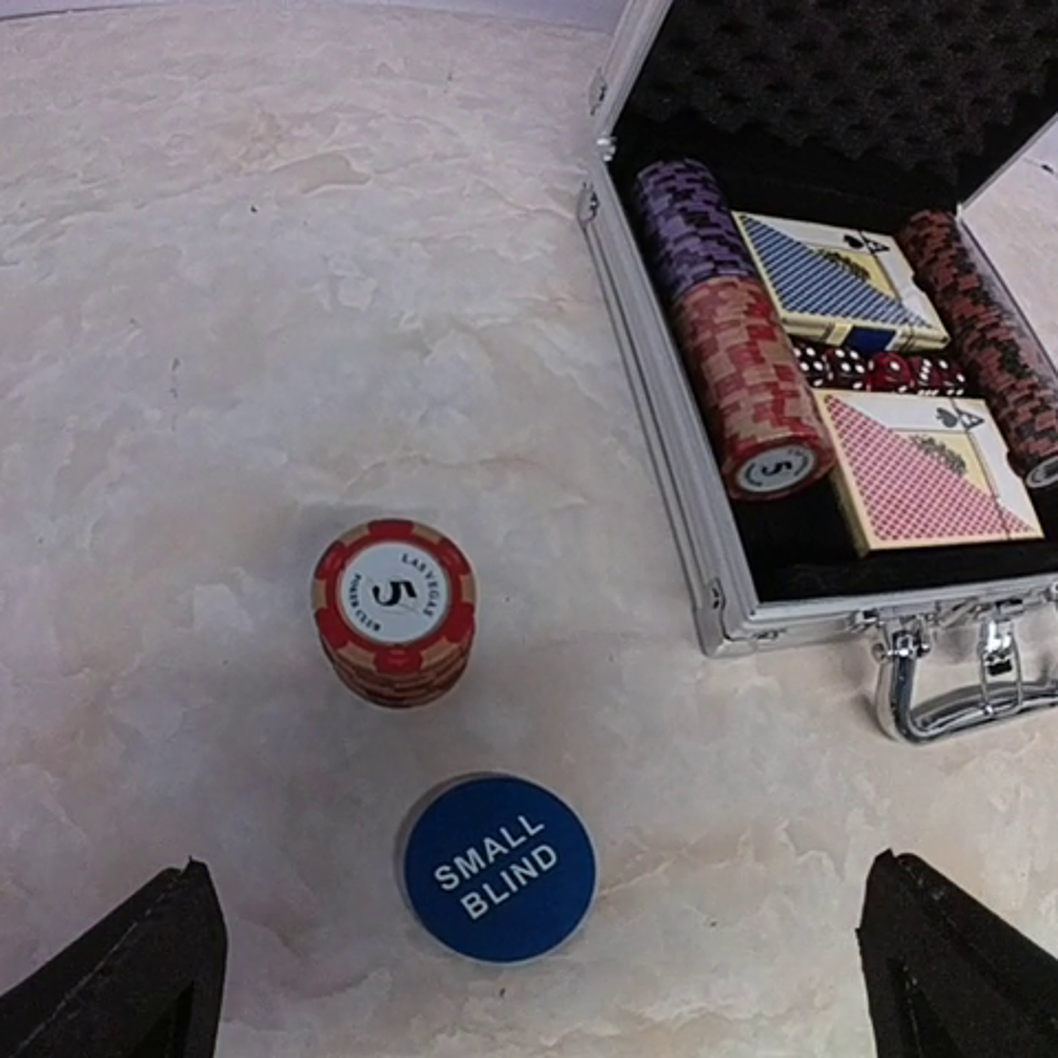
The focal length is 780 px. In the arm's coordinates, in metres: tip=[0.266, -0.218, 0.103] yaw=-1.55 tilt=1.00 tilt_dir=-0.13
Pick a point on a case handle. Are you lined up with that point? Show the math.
Case handle: at (995, 699)
Spot straight below the gripper: (451, 927)
Offset right in the picture ≈ 0.177 m
Offset up in the picture ≈ 0.059 m
Picture right, in the arm's axes = (cos(yaw), sin(yaw)) = (cos(-1.55), sin(-1.55)) = (0.021, -1.000)
Picture up, in the arm's axes = (-sin(yaw), cos(yaw)) = (1.000, 0.021)
Move = offset right × picture right + offset up × picture up = 0.177 × (0.021, -1.000) + 0.059 × (1.000, 0.021) = (0.063, -0.176) m
Target = tip + move = (0.266, -0.218) + (0.063, -0.176) = (0.329, -0.394) m
Length of the move = √(0.063² + (-0.176)²) = 0.187 m
Lined up (within 0.02 m)? 0.187 ≥ 0.02, so no
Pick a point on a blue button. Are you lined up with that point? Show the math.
Blue button: at (499, 858)
Spot straight below the gripper: (451, 927)
Offset right in the picture ≈ 0.011 m
Offset up in the picture ≈ 0.018 m
Picture right, in the arm's axes = (cos(yaw), sin(yaw)) = (cos(-1.55), sin(-1.55)) = (0.021, -1.000)
Picture up, in the arm's axes = (-sin(yaw), cos(yaw)) = (1.000, 0.021)
Move = offset right × picture right + offset up × picture up = 0.011 × (0.021, -1.000) + 0.018 × (1.000, 0.021) = (0.018, -0.011) m
Target = tip + move = (0.266, -0.218) + (0.018, -0.011) = (0.284, -0.229) m
Length of the move = √(0.018² + (-0.011)²) = 0.021 m
Lined up (within 0.02 m)? 0.021 ≥ 0.02, so no
